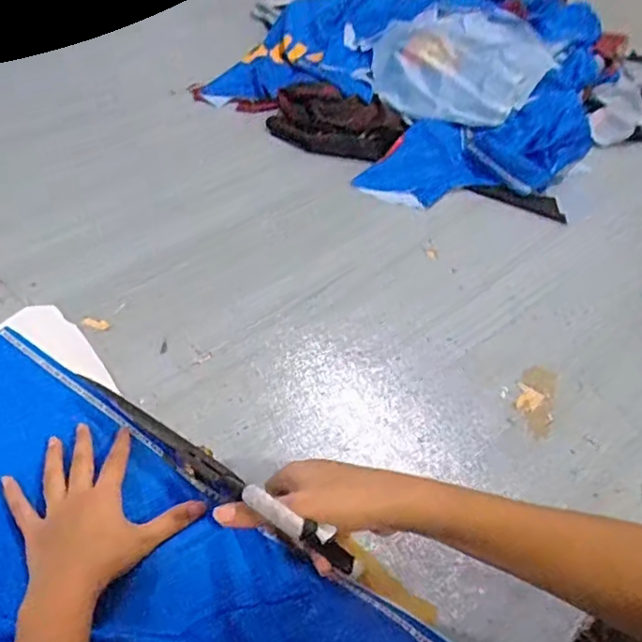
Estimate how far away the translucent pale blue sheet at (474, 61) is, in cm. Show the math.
Edge pixels: (370, 67), (556, 65)
True size: about 28.7 cm
Apparent size = sqrt((556 - 370)^2 + (67 - 65)^2) = 186 px
Focal length: about 610 px
Depth = focal length * true size / apparent size = 610 * 28.7 / 186 = 94.1 cm
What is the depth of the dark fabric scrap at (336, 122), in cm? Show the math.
Edge pixels: (277, 96), (402, 134)
True size: about 19.2 cm
Apparent size = sqrt((402 - 277)^2 + (134 - 96)^2) = 131 px
Depth = focal length * true size / apparent size = 610 * 19.2 / 131 = 89.4 cm
